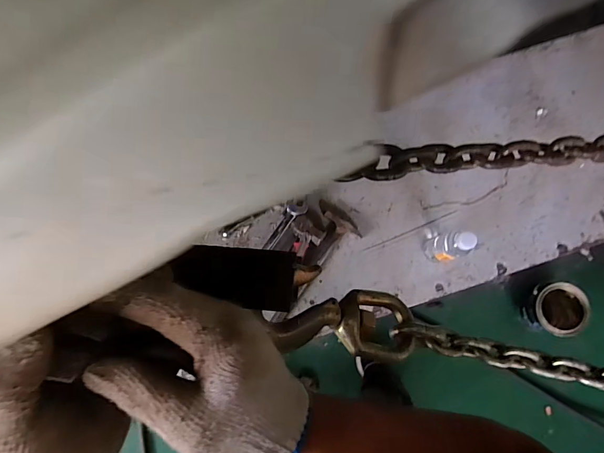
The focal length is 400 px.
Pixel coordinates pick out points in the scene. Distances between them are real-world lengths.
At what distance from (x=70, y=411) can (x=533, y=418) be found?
1529 millimetres

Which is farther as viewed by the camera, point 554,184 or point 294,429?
point 554,184

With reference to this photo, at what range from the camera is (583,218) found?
2.968 feet

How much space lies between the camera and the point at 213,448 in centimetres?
21.9

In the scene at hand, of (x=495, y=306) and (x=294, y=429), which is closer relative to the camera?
(x=294, y=429)

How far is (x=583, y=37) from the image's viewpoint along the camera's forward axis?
0.97 metres

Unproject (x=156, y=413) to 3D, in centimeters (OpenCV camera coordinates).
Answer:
(-7.9, 10.2, 21.9)

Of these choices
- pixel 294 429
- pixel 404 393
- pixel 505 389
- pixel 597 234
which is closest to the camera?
pixel 294 429

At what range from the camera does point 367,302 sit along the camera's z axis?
420 millimetres

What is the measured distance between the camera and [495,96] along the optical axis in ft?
3.11

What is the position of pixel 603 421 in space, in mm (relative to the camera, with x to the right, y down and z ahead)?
(963, 623, 1267)

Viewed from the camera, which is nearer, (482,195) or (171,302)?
(171,302)

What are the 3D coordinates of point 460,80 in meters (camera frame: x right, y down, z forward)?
(0.376, -0.347, 0.944)

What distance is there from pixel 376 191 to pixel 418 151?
1.658 feet

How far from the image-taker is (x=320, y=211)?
921 millimetres

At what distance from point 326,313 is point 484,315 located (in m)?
1.22

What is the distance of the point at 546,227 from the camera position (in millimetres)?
907

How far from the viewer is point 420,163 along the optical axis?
0.45 m

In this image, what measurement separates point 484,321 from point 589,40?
2.967 feet

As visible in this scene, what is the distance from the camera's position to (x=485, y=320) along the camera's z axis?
140.2 cm

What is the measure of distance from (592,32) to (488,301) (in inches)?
33.84

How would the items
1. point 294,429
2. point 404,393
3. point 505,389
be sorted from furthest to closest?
point 505,389
point 404,393
point 294,429

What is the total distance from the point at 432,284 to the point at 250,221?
433mm
